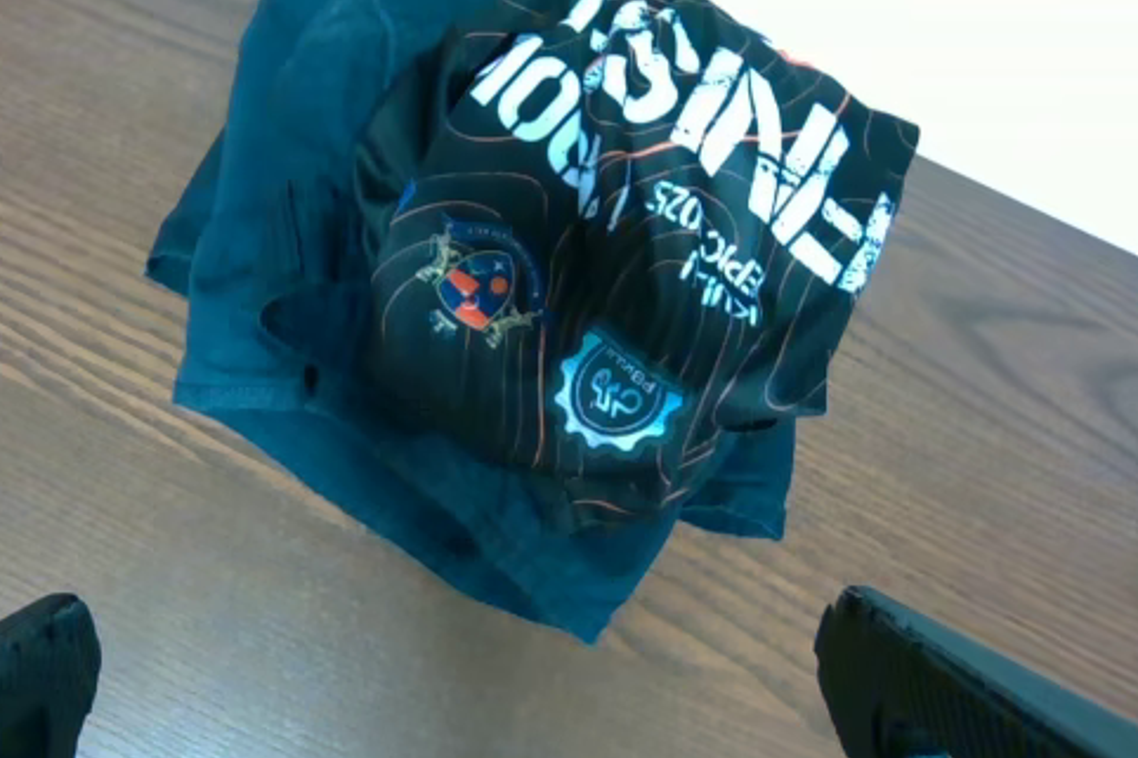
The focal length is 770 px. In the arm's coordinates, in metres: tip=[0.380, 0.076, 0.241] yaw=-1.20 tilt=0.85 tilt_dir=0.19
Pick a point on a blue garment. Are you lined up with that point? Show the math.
Blue garment: at (357, 8)
Going straight down, the gripper lands at: (344, 653)
Error right in the picture ≈ -0.016 m
Error up in the picture ≈ 0.260 m
Picture right, in the arm's axes = (cos(yaw), sin(yaw)) = (cos(-1.20), sin(-1.20)) = (0.362, -0.932)
Picture up, in the arm's axes = (-sin(yaw), cos(yaw)) = (0.932, 0.362)
Move = error right * picture right + error up * picture up = -0.016 * (0.362, -0.932) + 0.260 * (0.932, 0.362) = (0.237, 0.109) m
New position = tip + move = (0.380, 0.076) + (0.237, 0.109) = (0.617, 0.185) m
Length of the move = sqrt(0.237^2 + 0.109^2) = 0.261 m
Lined up (within 0.02 m)? 0.261 >= 0.02, so no
